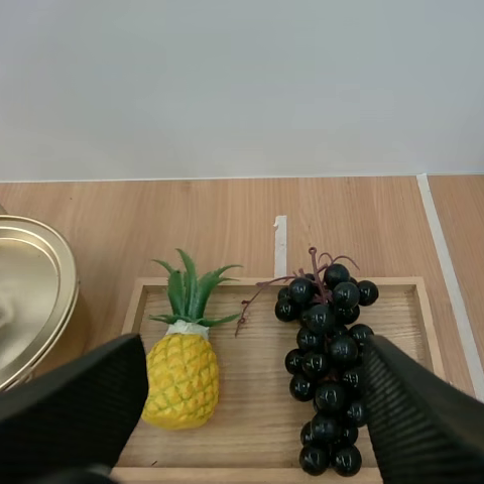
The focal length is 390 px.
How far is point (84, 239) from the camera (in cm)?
41.3
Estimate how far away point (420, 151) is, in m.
0.433
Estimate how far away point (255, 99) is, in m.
0.376
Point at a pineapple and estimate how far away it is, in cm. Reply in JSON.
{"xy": [182, 362], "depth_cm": 26.9}
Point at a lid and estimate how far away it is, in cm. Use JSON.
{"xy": [25, 284], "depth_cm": 30.2}
